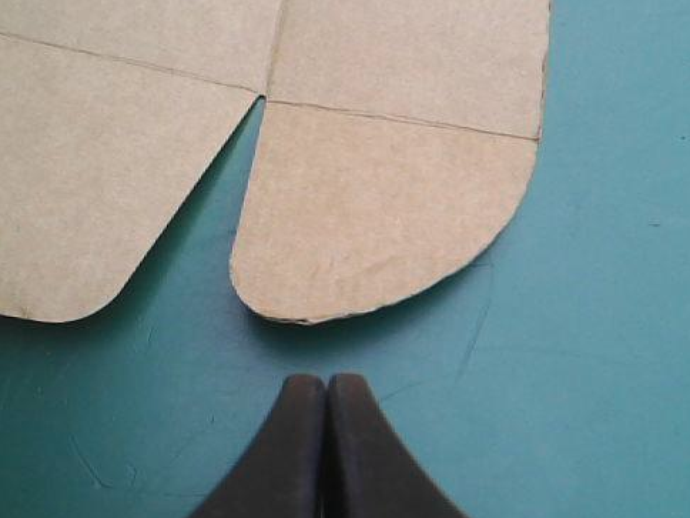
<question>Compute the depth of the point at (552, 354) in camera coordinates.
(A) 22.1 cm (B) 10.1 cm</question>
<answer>A</answer>
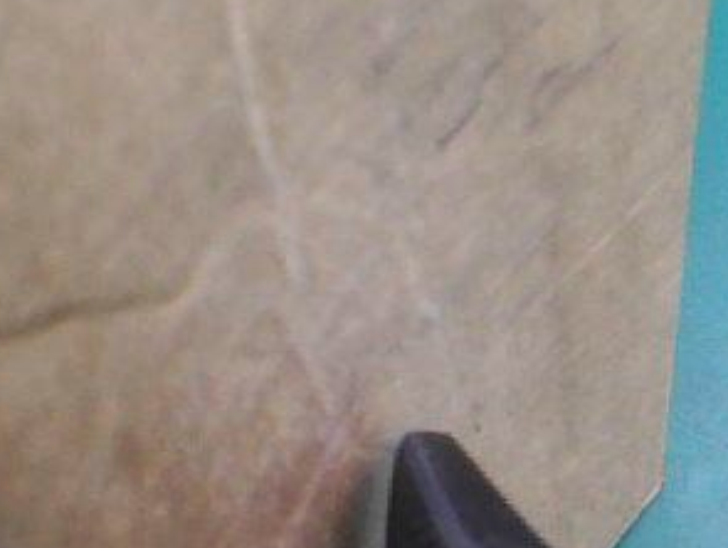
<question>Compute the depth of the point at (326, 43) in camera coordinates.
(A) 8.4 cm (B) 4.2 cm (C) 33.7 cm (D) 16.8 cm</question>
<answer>A</answer>
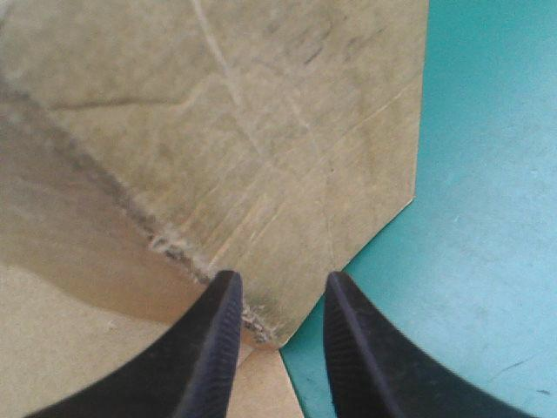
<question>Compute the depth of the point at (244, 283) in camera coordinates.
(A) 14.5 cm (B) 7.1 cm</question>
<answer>A</answer>
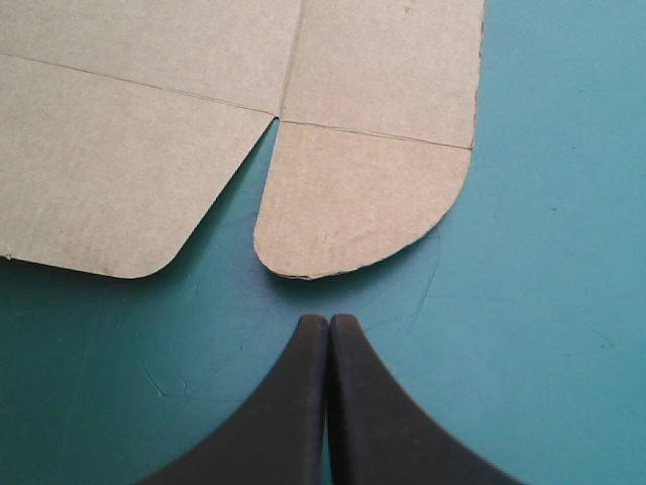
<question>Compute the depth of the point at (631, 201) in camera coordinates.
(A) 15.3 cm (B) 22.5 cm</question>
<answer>B</answer>
